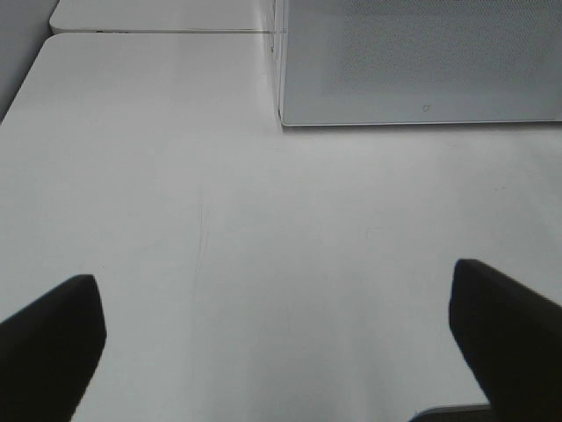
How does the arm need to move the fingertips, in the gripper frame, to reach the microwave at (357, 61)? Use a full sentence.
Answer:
Your fingertips get to the microwave if you move the hand 9.0 centimeters to the right, 3.7 centimeters up and 38.4 centimeters forward.
